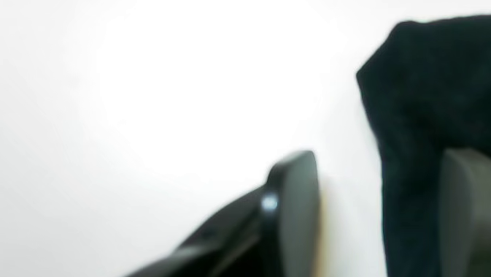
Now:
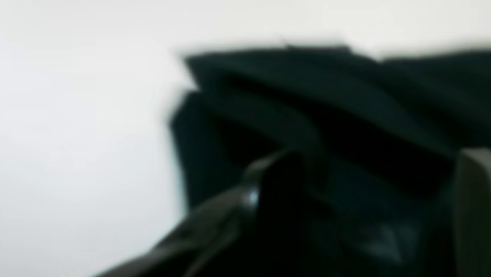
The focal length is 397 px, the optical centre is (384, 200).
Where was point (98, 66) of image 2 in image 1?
[233, 45]
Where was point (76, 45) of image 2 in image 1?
[207, 15]
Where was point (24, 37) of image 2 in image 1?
[144, 8]
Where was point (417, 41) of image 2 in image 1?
out of view
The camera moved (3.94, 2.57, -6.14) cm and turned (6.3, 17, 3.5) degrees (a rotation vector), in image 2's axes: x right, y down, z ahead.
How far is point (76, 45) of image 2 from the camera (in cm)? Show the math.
In image 1: (207, 15)
Lens distortion: small
Corrected for the turn = (207, 15) rotated by (-6.3, -17, -3.5) degrees = (40, 51)
Parallax in x = 40 - 76 = -36 px
Pixels from centre = 40 - 384 = -344 px
Depth = (focal length × move right - pixels from centre × move ahead) / parallax = (397 × 3.94 - (-344) × (-6.14)) / (-36) = (1564.18 - 2112.16) / (-36) = -547.98 / (-36) = 15.2 cm
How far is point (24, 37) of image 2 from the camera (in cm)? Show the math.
In image 1: (144, 8)
Lens distortion: too large to triangulate
Depth ≈ 15.4 cm
